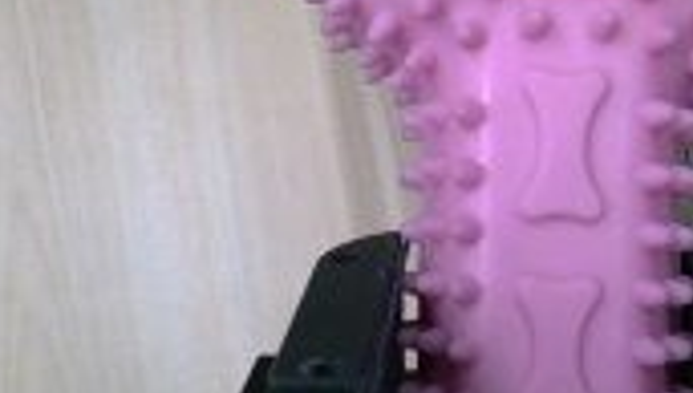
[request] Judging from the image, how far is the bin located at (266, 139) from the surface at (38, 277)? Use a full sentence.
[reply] I can't see the bin here.
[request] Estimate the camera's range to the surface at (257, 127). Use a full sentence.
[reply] The estimated depth of the surface at (257, 127) from the camera is 0.325 m.
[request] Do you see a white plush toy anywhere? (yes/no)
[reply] No
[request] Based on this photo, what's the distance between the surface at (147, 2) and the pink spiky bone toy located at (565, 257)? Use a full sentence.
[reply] distance from the surface at (147, 2) to the pink spiky bone toy located at (565, 257) is roughly 0.298 m
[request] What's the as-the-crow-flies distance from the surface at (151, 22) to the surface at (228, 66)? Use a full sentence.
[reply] In the real scene, the surface at (151, 22) and the surface at (228, 66) are separated by 0.036 m, point to point.
